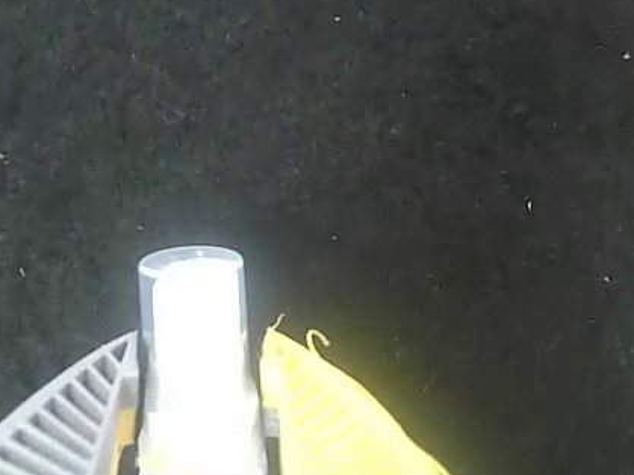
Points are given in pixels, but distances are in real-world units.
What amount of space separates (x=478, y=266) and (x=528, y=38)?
54 millimetres

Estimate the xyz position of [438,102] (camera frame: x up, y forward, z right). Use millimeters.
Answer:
(30, 161, 27)

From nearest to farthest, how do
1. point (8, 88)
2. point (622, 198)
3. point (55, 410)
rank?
point (55, 410)
point (8, 88)
point (622, 198)

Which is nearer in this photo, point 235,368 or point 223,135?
point 235,368

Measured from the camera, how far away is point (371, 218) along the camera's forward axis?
15.6cm

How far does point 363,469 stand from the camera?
93 mm

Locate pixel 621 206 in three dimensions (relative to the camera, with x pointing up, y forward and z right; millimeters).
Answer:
(7, 170, 70)

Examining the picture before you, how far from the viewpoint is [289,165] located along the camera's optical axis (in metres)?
0.152

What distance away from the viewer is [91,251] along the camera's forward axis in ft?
0.465

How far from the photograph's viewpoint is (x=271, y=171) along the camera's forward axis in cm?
15.1

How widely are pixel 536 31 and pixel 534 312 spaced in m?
0.065

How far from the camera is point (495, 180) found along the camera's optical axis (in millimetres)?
164

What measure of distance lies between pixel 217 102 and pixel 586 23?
8.8 centimetres

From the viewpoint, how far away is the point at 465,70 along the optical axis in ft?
0.534

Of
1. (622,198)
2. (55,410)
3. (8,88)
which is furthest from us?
(622,198)

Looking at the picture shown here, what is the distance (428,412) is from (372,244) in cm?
3.9

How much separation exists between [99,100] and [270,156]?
0.126 feet

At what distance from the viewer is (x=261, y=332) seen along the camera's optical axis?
0.149 m

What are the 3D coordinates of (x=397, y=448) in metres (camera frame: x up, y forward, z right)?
(-0.029, 0.097, 0.011)

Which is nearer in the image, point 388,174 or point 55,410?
point 55,410

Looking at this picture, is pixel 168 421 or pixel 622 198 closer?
pixel 168 421

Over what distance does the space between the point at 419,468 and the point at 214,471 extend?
38 mm

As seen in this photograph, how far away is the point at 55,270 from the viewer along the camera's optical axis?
0.460 feet
